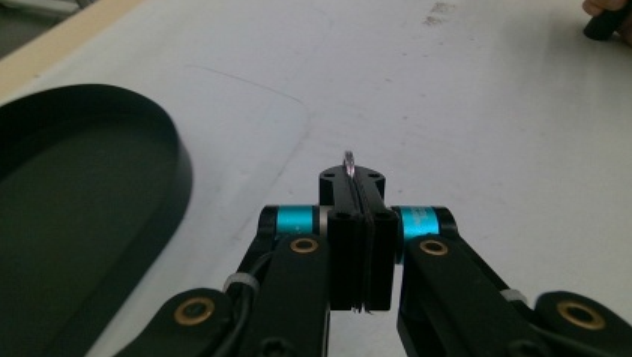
the spot at <159, 12> distance to camera:
338 mm
estimated depth of the spot at <613, 272>:
192 mm
depth to the spot at <53, 75>:
283 mm
how much farther the spot at <312, 129> is than the spot at <485, 231>:
45 mm
3D distance between the spot at <53, 75> and the spot at <613, 272>:
442 mm
